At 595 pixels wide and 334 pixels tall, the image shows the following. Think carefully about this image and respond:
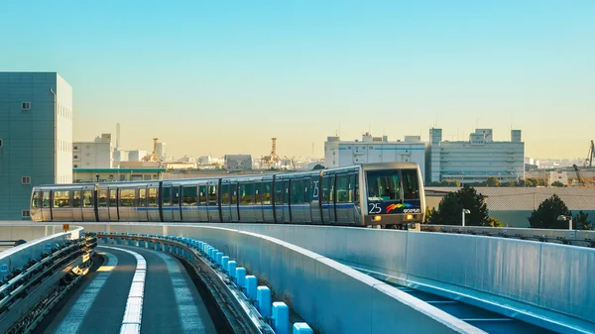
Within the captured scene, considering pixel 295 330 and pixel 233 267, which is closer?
pixel 295 330

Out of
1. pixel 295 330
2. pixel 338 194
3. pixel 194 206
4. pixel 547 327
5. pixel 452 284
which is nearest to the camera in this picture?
pixel 295 330

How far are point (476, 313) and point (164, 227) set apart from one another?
1120 inches

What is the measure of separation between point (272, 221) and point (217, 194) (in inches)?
253

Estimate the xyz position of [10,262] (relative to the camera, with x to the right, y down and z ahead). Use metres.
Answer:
(-4.72, 1.57, 15.06)

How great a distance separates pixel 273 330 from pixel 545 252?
4095 millimetres

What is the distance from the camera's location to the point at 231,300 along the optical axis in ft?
55.7

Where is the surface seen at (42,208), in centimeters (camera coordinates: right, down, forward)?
(-1721, 281, 6175)

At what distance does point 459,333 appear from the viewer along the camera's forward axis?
6172 millimetres

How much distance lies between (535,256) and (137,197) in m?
45.8

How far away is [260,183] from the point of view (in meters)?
47.1

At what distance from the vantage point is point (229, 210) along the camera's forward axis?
50.6 meters

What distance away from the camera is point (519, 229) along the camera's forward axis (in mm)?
36500

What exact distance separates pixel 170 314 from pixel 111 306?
1.79 m

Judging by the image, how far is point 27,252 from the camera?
16828 millimetres

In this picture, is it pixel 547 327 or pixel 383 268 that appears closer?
pixel 547 327

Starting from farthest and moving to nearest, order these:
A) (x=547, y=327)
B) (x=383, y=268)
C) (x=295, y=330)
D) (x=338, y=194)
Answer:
(x=338, y=194)
(x=383, y=268)
(x=547, y=327)
(x=295, y=330)

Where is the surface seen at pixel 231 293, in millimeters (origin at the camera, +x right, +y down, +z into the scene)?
(-1199, 2308, 16656)

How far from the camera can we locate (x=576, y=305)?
1202 centimetres

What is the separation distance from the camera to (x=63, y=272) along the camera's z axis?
19.6 metres

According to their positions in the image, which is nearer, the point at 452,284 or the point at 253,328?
the point at 253,328

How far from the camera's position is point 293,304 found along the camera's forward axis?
13859 millimetres

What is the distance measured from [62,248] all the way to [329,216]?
19.4 meters
